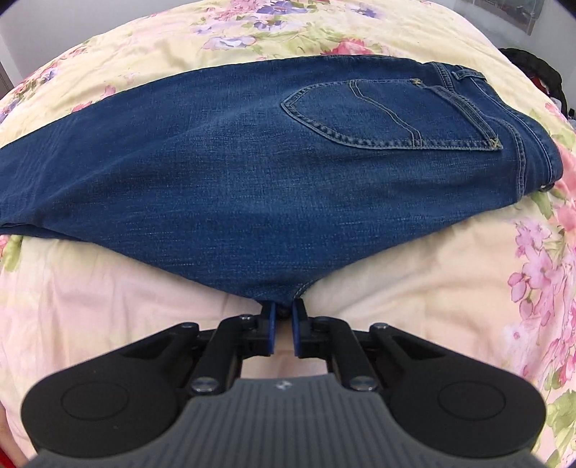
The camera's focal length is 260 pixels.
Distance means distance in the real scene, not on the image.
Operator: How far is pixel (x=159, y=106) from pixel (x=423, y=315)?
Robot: 32.0 centimeters
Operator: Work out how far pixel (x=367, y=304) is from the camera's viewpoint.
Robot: 15.4 centimeters
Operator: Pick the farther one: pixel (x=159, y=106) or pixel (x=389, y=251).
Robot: pixel (x=159, y=106)
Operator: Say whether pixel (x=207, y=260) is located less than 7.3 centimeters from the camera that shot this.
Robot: no
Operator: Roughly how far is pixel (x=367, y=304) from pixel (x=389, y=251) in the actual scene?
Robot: 4.0 centimeters
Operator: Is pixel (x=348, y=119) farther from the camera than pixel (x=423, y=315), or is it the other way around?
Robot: pixel (x=348, y=119)
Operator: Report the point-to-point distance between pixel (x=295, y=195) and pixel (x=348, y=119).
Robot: 8.9 centimeters
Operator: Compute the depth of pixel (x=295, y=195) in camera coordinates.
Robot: 18.0 centimeters
